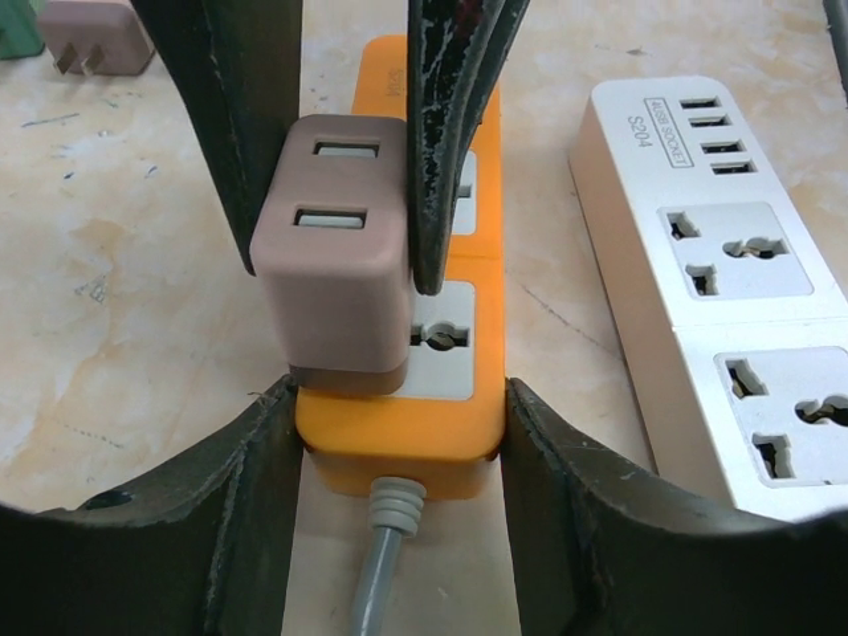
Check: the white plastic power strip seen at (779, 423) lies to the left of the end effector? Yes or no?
no
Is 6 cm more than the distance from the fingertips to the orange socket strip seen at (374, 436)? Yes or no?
yes
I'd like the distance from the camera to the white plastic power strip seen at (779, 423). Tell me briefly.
It's roughly 13.3 cm from the lens.
